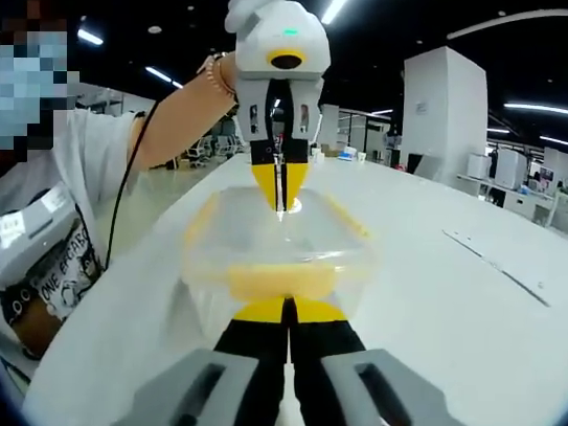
Q: I want the one farther from the camera, the point at 301,130 or the point at 471,189.
A: The point at 471,189, it's more distant.
Q: Farther one, the point at 252,106 or the point at 289,30?
A: Farther: the point at 252,106
Q: Would you say the point at 265,39 is behind the point at 467,274, depth-wise, from the camera's view? Answer yes or no.
A: No
Q: Tell me the distance from the camera to the point at 382,260. A rough figure will do.
A: Maybe 11 in.
Q: How far is it from the point at 471,189 over to the point at 301,130? A rough figure will do.
A: Straight line: 129 in.
Q: Measure how far the point at 467,274 and the point at 252,106 are from each other. A rough figure will do.
A: It's about 14 in.
